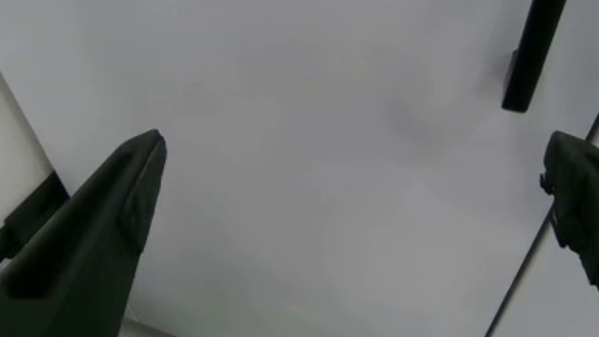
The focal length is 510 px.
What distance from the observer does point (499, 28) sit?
0.683 ft

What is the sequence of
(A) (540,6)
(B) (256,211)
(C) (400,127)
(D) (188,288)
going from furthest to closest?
(D) (188,288)
(B) (256,211)
(C) (400,127)
(A) (540,6)

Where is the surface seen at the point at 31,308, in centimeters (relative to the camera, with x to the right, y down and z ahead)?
(-3.9, 2.1, 7.6)

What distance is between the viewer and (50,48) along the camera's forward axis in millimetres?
328

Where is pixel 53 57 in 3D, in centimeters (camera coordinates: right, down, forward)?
(-15.9, -7.2, 33.3)

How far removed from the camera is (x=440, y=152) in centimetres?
26.8

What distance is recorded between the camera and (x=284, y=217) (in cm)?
36.7

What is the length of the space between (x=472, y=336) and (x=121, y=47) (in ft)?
1.05

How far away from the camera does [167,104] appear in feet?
1.06

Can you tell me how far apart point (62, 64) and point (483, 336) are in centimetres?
35.5

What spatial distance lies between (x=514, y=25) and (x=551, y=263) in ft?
0.52

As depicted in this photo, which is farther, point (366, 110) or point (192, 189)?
point (192, 189)

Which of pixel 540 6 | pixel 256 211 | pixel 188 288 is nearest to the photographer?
pixel 540 6

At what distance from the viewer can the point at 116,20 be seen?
28.7 centimetres

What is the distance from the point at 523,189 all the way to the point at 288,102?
0.14 metres

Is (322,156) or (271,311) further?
(271,311)

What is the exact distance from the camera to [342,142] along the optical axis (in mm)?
290

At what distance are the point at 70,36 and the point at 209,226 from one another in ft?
0.59

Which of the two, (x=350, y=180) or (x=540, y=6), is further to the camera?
(x=350, y=180)

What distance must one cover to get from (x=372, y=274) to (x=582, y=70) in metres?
0.22

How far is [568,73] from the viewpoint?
0.687 ft

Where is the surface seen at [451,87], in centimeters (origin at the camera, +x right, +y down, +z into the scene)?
(7.2, -3.9, 23.7)

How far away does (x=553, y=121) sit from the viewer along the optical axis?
0.23 m
